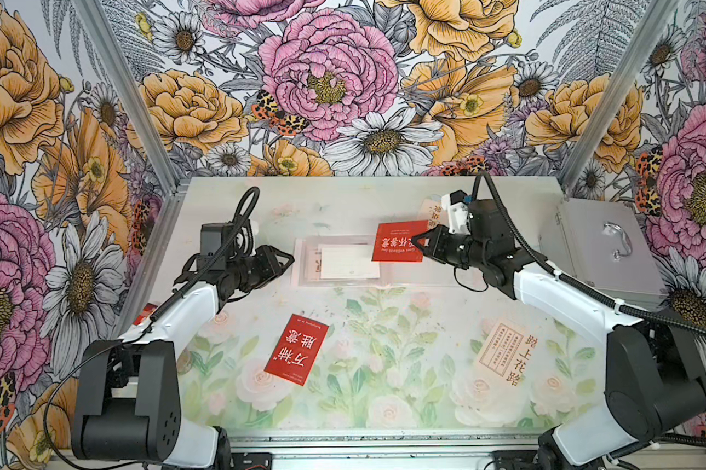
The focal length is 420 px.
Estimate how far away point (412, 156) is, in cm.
121.8
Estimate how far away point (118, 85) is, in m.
0.990
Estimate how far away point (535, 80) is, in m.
1.033
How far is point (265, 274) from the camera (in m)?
0.808
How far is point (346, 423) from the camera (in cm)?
81.7
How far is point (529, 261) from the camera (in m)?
0.646
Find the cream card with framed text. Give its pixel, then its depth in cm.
(508, 349), 90.8 cm
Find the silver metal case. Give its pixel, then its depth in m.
(612, 244), 0.914 m
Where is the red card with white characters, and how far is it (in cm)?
(294, 356), 90.0 cm
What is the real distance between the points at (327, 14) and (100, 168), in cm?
61.2
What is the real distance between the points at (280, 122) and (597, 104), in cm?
83.0
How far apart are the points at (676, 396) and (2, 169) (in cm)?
98.6
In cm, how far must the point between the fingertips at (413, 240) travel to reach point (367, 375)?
30.0
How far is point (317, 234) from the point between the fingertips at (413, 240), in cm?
32.0
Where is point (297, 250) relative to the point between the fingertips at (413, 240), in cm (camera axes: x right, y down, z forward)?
-27.2, 3.7, 18.9
